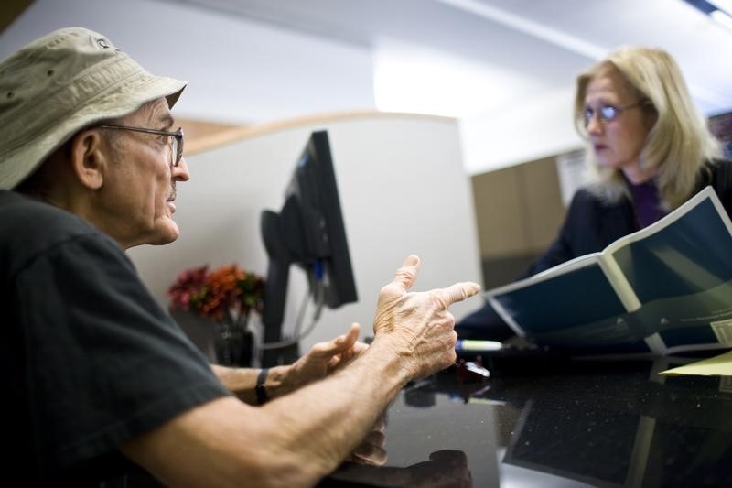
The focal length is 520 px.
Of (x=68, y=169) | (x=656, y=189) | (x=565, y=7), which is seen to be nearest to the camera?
(x=68, y=169)

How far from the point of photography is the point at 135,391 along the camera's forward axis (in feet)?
1.47

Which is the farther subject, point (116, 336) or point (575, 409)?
point (575, 409)

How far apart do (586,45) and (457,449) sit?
3.87 metres

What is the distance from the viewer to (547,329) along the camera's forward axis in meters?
1.05

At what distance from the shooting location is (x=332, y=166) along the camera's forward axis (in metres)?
1.15

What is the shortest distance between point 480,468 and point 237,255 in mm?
1229

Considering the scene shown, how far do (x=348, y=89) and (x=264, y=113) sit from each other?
0.67 meters

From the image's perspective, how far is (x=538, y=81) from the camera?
4.64m

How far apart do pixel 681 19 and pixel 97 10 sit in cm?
263

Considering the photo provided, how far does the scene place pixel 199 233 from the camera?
154 cm

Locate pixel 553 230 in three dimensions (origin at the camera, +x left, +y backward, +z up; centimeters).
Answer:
(-110, -305, 8)

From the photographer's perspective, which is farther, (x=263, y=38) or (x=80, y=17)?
(x=263, y=38)

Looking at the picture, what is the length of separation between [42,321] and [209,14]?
9.96 ft

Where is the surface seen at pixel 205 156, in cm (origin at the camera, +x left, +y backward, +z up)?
(49, -158, 27)

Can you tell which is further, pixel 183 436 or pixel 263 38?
pixel 263 38

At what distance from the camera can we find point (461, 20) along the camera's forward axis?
3342 millimetres

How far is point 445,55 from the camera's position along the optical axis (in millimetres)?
3832

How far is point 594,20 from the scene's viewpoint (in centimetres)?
321

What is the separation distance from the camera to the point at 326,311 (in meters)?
1.58

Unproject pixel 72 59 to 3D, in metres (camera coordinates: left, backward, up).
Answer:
(0.37, -0.66, 0.23)

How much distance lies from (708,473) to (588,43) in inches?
152

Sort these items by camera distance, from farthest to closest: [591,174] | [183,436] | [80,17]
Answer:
[80,17] > [591,174] > [183,436]
